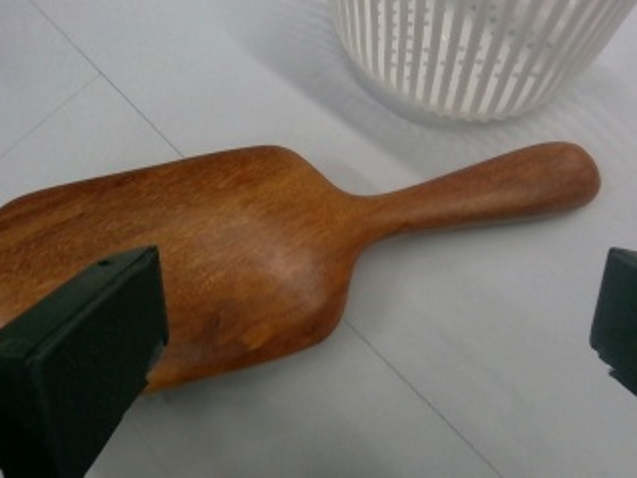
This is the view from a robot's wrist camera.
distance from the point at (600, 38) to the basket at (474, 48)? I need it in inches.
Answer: 1.9 in
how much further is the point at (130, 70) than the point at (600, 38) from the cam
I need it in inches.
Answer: 3.5 in
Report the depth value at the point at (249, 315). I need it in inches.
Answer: 5.8 in
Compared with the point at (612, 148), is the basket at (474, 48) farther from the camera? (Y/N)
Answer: N
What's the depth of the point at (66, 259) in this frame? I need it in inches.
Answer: 5.8 in
